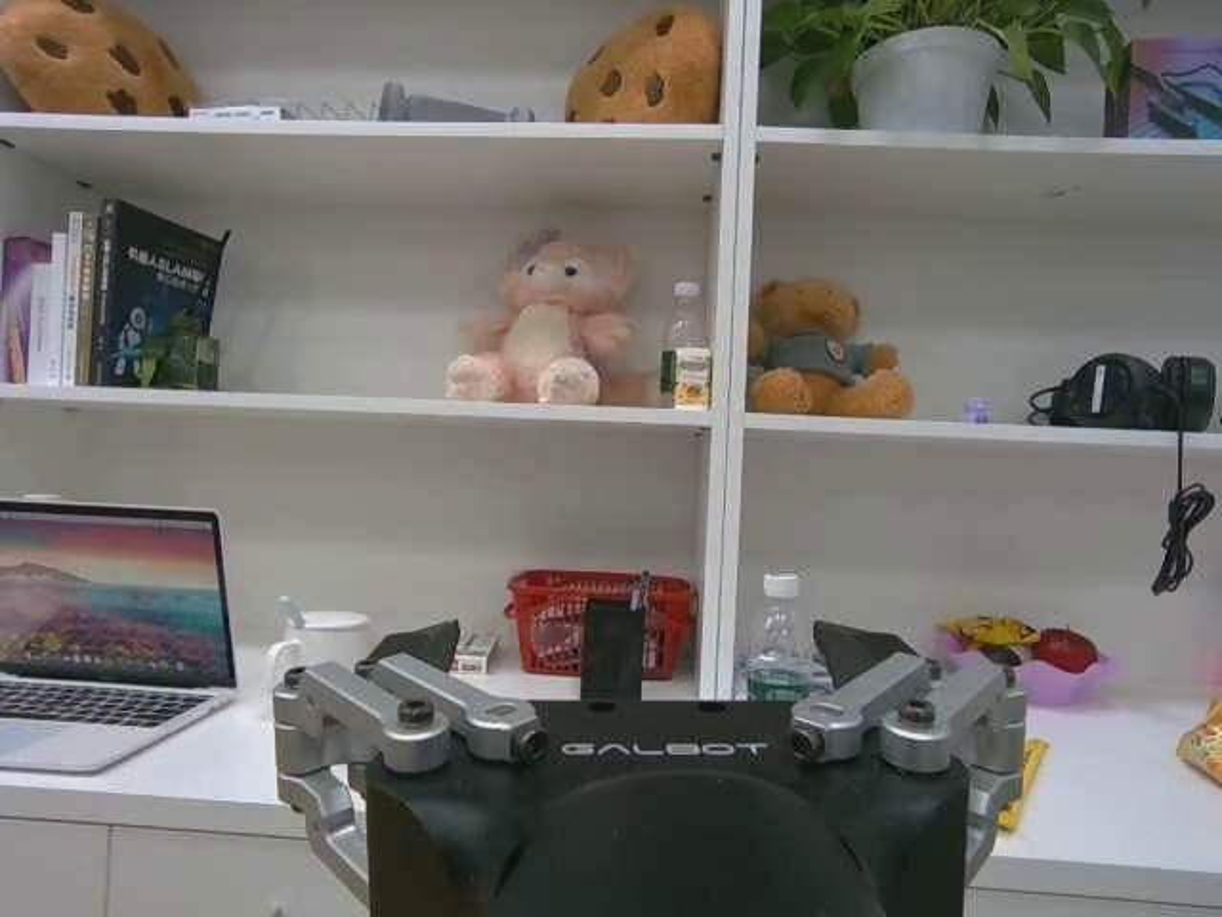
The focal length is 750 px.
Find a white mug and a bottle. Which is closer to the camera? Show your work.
White mug: at (333, 635), depth ≈ 77.2 cm
Bottle: at (684, 381), depth ≈ 92.8 cm
Depths: 77.2 < 92.8
Closer to the camera: white mug
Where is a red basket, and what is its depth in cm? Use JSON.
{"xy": [548, 597], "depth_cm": 96.1}
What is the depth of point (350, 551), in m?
1.158
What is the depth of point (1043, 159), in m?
0.898
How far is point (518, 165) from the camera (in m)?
0.987
